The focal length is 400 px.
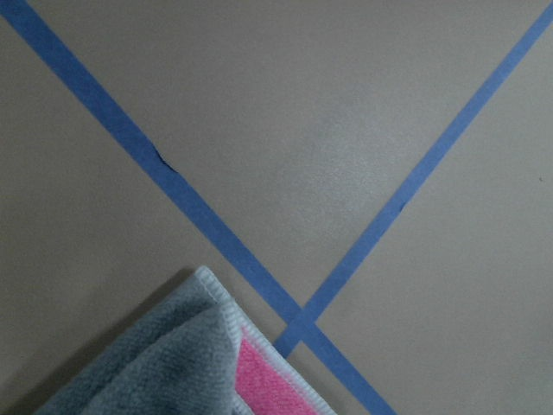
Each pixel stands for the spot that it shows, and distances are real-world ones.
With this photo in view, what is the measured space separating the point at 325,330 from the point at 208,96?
0.12 metres

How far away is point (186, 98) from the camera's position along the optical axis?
0.560 feet

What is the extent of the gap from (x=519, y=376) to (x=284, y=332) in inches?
6.84

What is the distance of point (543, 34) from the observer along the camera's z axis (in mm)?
276

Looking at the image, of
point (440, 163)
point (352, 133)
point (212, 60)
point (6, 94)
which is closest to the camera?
point (6, 94)

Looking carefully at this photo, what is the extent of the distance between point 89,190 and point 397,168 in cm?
15.2

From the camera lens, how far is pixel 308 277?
0.19m

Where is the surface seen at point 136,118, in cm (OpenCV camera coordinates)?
(-5.7, -3.7, 16.2)

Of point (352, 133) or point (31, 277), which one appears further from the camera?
point (352, 133)

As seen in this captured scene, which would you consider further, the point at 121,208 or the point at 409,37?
the point at 409,37

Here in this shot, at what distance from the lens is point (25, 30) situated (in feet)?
0.48

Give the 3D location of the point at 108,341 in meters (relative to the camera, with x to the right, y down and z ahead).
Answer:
(-0.065, 0.051, 0.155)

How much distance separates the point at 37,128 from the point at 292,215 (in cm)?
11.0

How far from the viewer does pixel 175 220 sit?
16.7cm

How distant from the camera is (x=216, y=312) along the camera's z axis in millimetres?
161

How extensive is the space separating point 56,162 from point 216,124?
65mm

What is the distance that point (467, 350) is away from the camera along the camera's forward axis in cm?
23.6

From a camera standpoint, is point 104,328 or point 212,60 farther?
point 212,60

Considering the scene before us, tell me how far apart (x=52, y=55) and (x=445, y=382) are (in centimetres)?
25.1

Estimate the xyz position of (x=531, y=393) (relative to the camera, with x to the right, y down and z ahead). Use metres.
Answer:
(0.166, 0.120, 0.259)

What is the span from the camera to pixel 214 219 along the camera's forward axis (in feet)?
0.57

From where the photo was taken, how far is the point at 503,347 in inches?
9.80

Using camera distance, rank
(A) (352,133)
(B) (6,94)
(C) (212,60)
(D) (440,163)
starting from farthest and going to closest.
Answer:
(D) (440,163), (A) (352,133), (C) (212,60), (B) (6,94)
